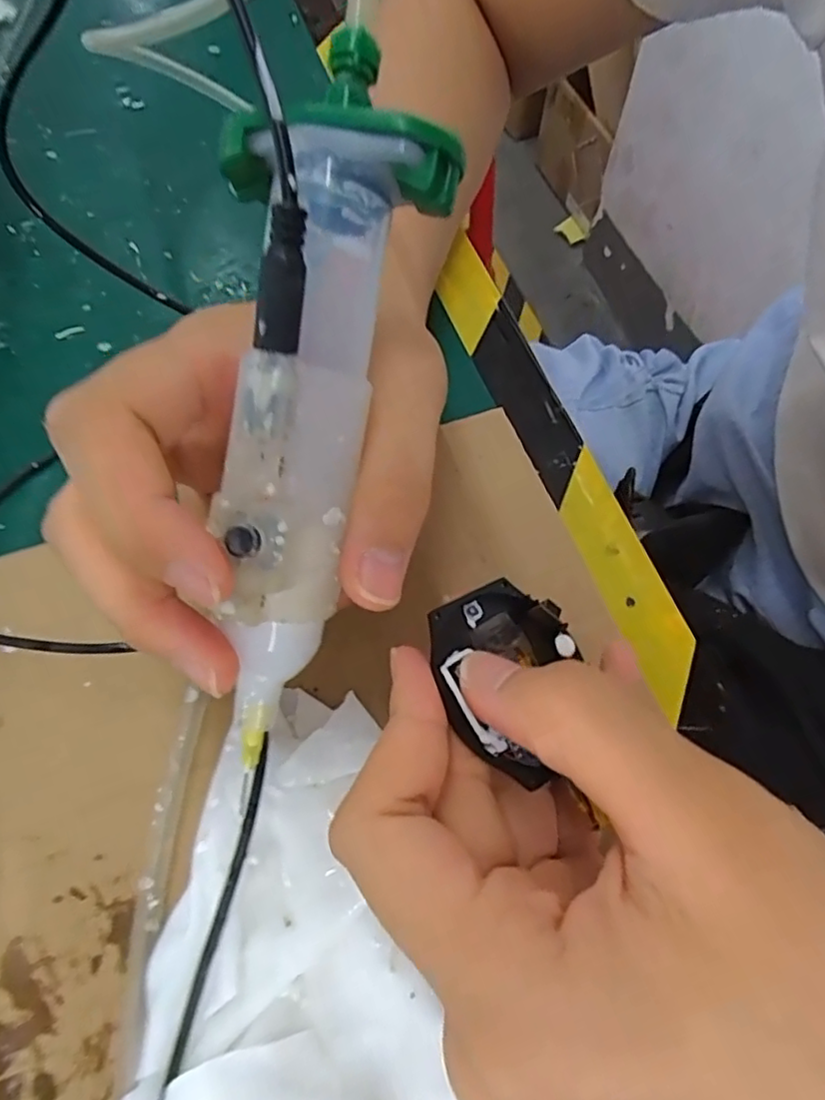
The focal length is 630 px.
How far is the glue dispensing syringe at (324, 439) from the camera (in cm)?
12.6
